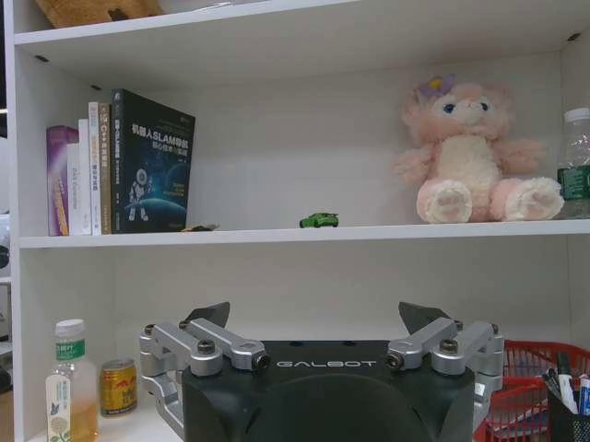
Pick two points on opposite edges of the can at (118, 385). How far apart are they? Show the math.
True size ≈ 9.5 cm
Edge pixels: (118, 360), (118, 413)
Size in pixels = 413 - 360 = 53 px
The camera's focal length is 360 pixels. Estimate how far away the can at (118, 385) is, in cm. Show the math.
Depth = focal length × true size / size in pixels = 360 × 9.5 / 53 = 64.5 cm
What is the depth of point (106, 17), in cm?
63.7
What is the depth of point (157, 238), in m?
0.565
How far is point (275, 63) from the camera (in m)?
0.699
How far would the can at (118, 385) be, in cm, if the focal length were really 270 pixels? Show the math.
Depth = focal length × true size / size in pixels = 270 × 9.5 / 53 = 48.4 cm
